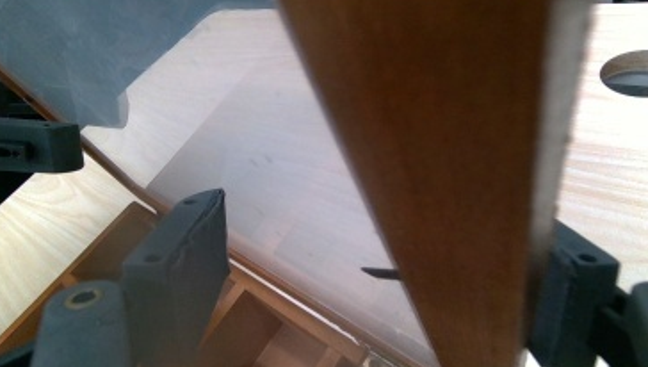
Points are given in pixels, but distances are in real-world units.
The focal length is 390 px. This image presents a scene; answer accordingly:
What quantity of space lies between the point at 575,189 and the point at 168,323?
0.240m

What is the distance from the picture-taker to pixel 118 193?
38.2 centimetres

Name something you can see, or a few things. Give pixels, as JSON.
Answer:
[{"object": "post", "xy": [454, 171]}]

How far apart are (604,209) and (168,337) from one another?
9.33 inches

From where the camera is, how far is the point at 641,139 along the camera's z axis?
0.775 ft

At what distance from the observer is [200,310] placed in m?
0.077

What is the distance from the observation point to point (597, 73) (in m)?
0.279

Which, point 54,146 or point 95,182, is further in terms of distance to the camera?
point 95,182

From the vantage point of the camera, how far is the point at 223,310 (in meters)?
0.198

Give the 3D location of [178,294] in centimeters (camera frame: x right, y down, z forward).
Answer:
(-2.6, 2.0, 6.8)

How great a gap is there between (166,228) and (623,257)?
22.2cm

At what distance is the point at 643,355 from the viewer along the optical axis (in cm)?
5.7

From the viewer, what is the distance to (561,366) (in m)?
0.074

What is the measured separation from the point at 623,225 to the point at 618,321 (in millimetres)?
179

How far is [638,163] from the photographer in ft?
0.748

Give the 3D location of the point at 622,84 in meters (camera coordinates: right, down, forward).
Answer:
(0.204, -0.068, 0.269)

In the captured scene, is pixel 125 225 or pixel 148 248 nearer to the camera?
pixel 148 248
